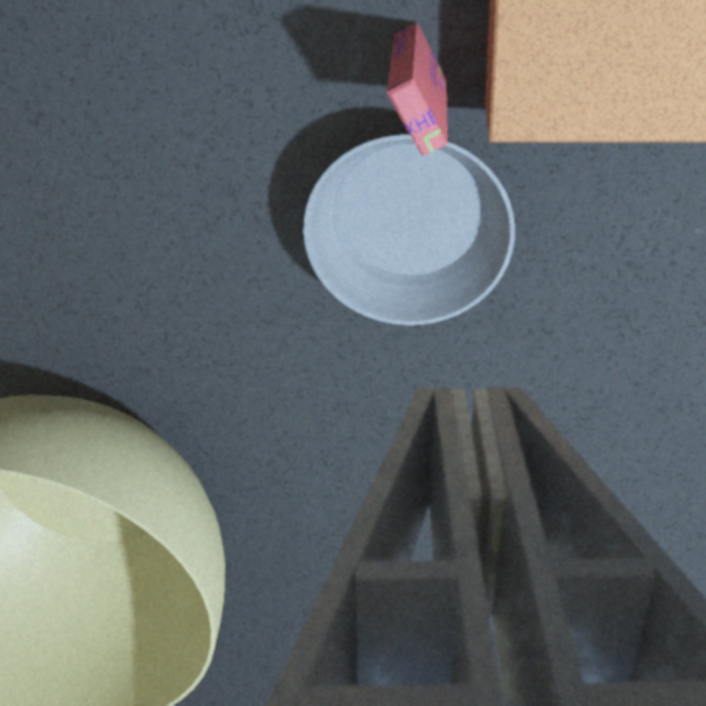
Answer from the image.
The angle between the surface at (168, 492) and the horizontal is 84°.
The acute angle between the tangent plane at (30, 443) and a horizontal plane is 86°.
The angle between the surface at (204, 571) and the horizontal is 89°.
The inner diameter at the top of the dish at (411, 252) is 0.063m.
